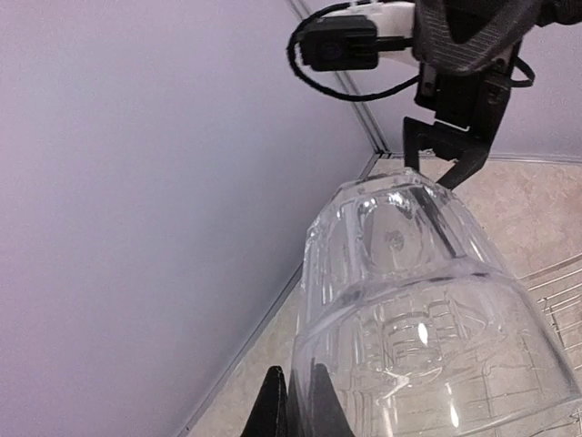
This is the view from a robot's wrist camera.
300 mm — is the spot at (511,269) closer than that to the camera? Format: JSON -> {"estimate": false}
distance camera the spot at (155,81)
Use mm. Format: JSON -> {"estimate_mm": 507}
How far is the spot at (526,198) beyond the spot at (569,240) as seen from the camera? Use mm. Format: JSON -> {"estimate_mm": 108}
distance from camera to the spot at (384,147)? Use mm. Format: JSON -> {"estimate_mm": 916}
